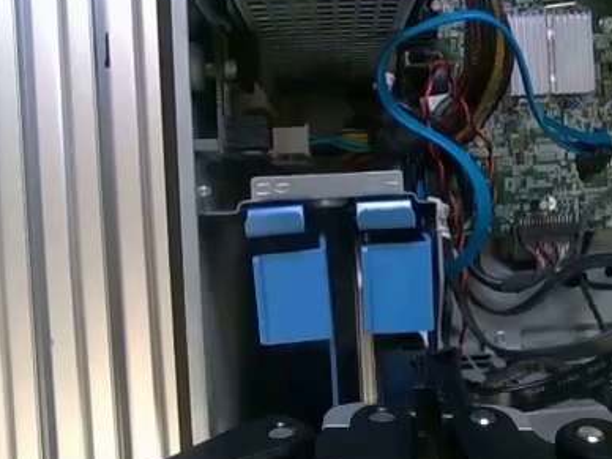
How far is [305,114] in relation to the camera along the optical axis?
0.31 m

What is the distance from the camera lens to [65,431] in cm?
34.5

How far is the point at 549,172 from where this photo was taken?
1.019 feet

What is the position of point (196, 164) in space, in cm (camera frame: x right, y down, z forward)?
(-3.0, -1.8, 17.4)

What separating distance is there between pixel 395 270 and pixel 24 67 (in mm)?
253

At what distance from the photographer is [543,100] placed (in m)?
0.30

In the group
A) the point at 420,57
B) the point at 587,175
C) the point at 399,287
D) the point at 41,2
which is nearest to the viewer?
the point at 399,287

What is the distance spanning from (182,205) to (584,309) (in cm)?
24.2

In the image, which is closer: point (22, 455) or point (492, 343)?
point (492, 343)

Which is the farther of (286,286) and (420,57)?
(420,57)

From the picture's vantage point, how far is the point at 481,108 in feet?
0.83

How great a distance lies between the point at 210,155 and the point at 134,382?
0.20 m

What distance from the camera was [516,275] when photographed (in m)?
0.31

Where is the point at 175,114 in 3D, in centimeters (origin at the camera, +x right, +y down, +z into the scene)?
(-3.5, -3.1, 16.9)

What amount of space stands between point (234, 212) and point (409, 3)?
3.19 inches

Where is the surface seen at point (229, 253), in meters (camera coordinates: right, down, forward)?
(-0.022, 0.007, 0.189)

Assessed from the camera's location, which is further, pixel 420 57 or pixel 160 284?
pixel 160 284

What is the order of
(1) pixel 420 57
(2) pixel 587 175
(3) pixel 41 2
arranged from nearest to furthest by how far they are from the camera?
1. (1) pixel 420 57
2. (2) pixel 587 175
3. (3) pixel 41 2

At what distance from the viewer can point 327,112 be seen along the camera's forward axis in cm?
30.7

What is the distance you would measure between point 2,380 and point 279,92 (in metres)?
0.21

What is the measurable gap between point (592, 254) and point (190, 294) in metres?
0.23

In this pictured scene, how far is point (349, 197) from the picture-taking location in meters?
0.18

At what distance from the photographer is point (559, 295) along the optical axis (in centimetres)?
32.3
